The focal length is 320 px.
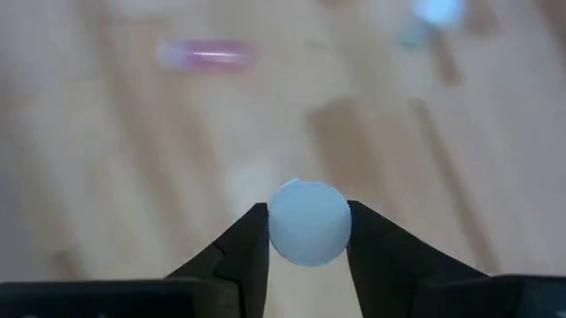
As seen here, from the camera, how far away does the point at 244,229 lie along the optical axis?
8.3 centimetres

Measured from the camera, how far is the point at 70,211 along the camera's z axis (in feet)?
1.041

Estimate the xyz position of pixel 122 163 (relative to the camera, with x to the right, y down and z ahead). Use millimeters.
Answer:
(-159, 5, 309)

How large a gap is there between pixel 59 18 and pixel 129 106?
11.7 centimetres

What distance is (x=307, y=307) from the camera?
29.2 centimetres

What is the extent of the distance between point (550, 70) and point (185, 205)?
0.336 metres

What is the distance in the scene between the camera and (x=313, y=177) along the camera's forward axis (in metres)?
0.288

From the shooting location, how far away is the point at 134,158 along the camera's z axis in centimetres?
30.7

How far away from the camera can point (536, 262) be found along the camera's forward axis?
0.268 metres

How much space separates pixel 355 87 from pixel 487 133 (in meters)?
0.116

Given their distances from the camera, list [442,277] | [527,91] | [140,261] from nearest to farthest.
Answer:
[442,277]
[527,91]
[140,261]

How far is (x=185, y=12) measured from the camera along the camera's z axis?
11.67 inches

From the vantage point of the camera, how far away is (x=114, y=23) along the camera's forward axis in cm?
30.5

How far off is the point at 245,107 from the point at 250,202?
0.088 meters

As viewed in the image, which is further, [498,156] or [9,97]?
[9,97]

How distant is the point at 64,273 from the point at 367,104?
34.8 cm

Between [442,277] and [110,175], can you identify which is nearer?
[442,277]

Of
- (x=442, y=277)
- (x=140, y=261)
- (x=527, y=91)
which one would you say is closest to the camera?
(x=442, y=277)

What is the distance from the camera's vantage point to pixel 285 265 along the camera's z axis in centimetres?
29.3

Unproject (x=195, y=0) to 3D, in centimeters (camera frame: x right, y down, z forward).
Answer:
(-8.2, -14.9, 29.5)

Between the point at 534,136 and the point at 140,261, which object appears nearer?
the point at 534,136

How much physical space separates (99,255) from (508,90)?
0.409 metres

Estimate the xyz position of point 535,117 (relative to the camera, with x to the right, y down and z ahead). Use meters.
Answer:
(0.208, -0.034, 0.265)
